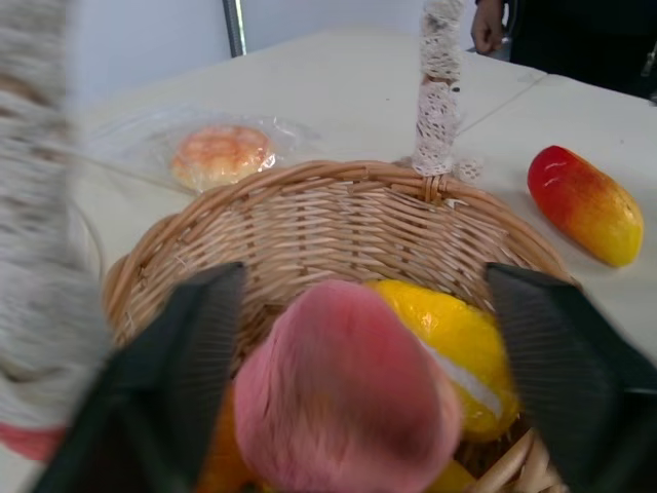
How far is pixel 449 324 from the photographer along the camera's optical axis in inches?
7.58

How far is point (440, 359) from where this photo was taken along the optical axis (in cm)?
18.2

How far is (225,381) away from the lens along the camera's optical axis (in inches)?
3.31

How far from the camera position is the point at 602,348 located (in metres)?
0.064

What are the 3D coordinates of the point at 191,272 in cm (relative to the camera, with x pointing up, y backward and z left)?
(-1.3, -21.2, 7.2)

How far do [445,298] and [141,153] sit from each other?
1.219ft

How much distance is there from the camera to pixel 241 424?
13.8 cm

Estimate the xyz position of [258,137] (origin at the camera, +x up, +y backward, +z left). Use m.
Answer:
(0.110, -0.402, 0.070)

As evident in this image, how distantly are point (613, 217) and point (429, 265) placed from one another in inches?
6.33

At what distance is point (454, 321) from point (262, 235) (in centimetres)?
11.7

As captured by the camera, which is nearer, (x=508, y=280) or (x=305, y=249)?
(x=508, y=280)

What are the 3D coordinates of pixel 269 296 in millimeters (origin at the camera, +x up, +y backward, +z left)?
(-31, -257, 38)

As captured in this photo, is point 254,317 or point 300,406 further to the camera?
point 254,317

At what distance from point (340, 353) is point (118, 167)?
37.8cm

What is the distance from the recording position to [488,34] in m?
0.812

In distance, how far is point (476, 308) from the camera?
20.1cm

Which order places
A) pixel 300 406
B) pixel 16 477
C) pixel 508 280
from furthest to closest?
1. pixel 16 477
2. pixel 300 406
3. pixel 508 280

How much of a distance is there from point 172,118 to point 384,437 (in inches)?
18.67

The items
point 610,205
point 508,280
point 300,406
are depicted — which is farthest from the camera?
point 610,205

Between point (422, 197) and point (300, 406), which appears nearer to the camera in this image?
point (300, 406)

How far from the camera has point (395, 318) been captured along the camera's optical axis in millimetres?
150

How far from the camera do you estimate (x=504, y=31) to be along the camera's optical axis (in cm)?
82.8

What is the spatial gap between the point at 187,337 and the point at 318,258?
0.193m
